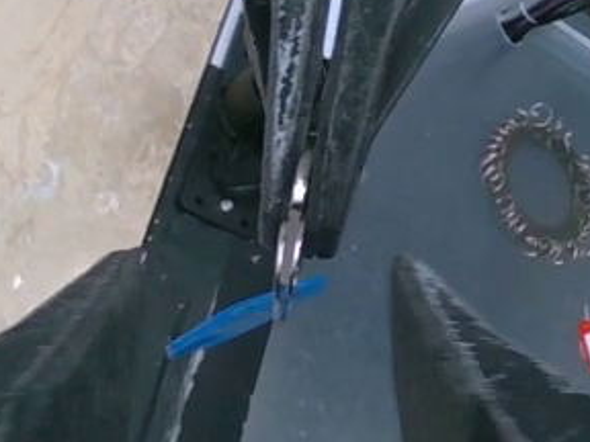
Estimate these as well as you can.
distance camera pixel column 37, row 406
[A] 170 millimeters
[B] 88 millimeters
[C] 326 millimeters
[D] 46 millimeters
[B]
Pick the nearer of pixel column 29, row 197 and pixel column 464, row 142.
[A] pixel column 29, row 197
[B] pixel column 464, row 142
[A]
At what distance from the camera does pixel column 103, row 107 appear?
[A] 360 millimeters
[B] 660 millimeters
[B]
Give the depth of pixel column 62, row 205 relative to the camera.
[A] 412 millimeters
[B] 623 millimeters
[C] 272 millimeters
[B]
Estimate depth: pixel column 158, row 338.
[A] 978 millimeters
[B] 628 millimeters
[B]
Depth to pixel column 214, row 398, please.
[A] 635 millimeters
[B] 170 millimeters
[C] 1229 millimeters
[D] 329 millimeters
[A]
